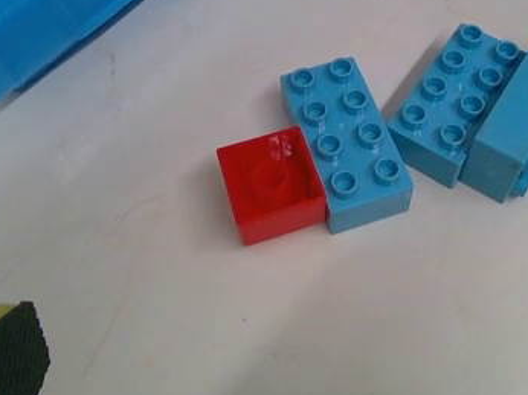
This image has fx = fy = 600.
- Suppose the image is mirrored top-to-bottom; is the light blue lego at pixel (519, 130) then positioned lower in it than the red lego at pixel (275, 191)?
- yes
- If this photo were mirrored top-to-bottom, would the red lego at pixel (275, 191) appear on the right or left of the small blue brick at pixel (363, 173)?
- left
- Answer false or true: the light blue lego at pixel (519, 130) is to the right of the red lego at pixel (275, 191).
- true
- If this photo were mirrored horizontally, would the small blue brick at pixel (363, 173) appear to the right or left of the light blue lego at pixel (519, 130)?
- right
